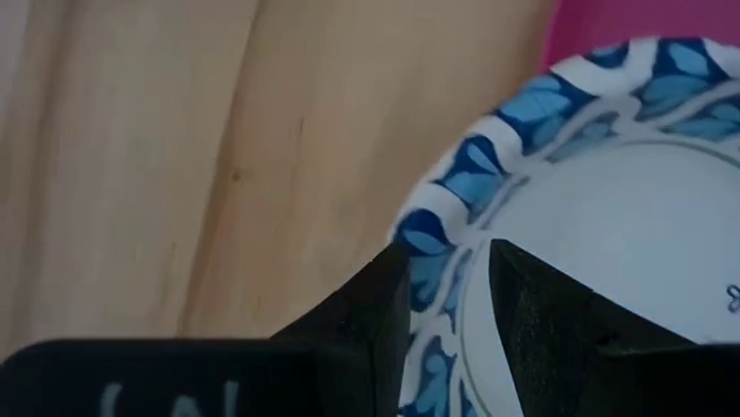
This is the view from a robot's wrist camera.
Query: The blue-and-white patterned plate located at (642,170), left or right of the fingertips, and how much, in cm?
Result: 7.1 cm to the right.
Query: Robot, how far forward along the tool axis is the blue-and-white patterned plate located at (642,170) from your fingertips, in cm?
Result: 4.8 cm.
